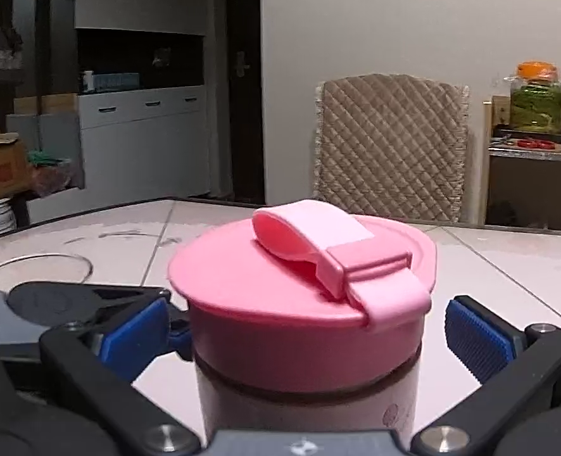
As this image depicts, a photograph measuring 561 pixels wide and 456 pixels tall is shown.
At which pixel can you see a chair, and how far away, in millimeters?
[390, 150], 1270 millimeters

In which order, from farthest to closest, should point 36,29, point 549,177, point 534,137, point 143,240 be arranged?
1. point 36,29
2. point 549,177
3. point 534,137
4. point 143,240

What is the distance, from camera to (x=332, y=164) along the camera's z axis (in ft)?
4.397

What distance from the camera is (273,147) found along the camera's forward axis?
162.1 centimetres

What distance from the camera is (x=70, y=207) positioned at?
2.331m

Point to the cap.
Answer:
(304,315)

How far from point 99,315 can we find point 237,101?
3.294 metres

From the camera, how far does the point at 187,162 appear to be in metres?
3.156

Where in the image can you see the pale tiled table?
(526, 264)

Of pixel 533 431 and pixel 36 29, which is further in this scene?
pixel 36 29

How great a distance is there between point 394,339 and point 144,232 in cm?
55.9

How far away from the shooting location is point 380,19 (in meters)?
1.325

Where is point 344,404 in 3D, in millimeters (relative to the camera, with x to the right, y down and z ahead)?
(19, 54, 137)

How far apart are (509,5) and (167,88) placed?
2.244 m

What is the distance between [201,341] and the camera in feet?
0.478

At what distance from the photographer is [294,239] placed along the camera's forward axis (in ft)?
0.474

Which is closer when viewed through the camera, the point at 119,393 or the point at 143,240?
the point at 119,393

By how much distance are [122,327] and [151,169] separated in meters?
2.860

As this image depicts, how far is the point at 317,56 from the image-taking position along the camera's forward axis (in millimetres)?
1453

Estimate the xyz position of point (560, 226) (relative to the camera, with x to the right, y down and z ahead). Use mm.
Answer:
(775, 8, 1152)
